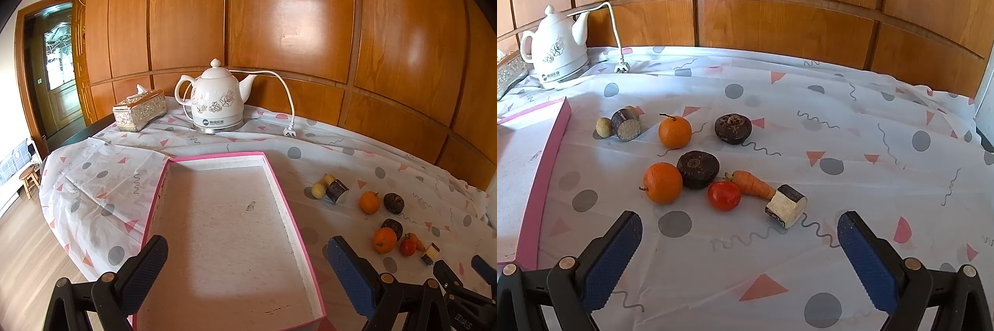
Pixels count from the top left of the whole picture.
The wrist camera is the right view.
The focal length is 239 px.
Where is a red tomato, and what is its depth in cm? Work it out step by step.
Position in the image: (724, 196)
Opposite edges: (707, 196), (740, 196)
Size in pixels = 740 − 707 = 33 px
Real size ≈ 3.1 cm
Depth = focal length × real size ÷ size in pixels = 239 × 3.1 ÷ 33 = 22.5 cm
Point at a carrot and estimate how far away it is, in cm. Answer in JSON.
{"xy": [754, 184], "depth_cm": 22.8}
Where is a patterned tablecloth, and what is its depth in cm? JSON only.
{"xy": [860, 181], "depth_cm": 24.8}
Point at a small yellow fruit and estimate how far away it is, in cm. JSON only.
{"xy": [602, 127], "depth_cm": 27.5}
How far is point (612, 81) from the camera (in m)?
0.377
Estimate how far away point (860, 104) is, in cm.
35.9
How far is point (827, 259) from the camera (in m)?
0.176
